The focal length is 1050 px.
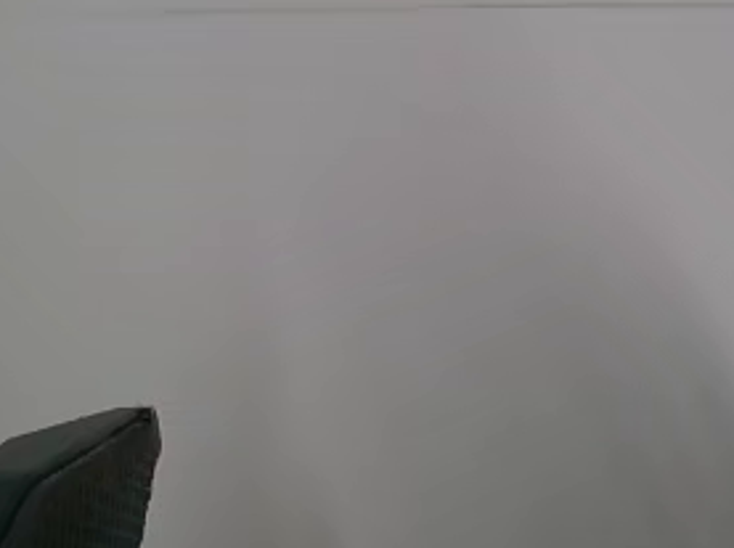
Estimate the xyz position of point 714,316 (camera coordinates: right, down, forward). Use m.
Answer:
(0.065, 0.008, 0.192)

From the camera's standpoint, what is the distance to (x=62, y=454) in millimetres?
82

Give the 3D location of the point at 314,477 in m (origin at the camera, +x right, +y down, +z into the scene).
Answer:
(-0.009, 0.033, 0.169)

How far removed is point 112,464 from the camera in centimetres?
9.0

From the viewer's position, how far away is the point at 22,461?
0.080m

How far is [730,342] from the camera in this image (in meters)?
0.187

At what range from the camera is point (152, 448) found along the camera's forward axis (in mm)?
104

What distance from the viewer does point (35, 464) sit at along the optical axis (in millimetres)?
78

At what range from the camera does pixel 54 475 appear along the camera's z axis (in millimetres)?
78

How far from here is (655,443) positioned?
0.563ft

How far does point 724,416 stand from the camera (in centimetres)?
17.5
